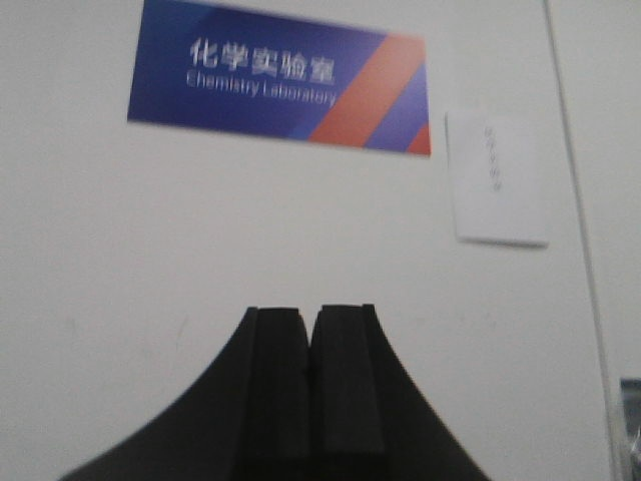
The camera is separated from the spot at pixel [556, 358] by 100.3cm.
Relative to the camera, the spot at pixel [616, 162] sits at a depth of 117.9cm.
The scene depth at the spot at pixel [28, 156] is 89.4cm.
Between the spot at pixel [260, 454] and the spot at pixel [168, 402], the one that comes first in depth is the spot at pixel [260, 454].
Between the spot at pixel [28, 156] and the spot at pixel [177, 68], the distance is 32.3cm.
The z-distance from the camera to the spot at pixel [177, 68] is 99.7cm.
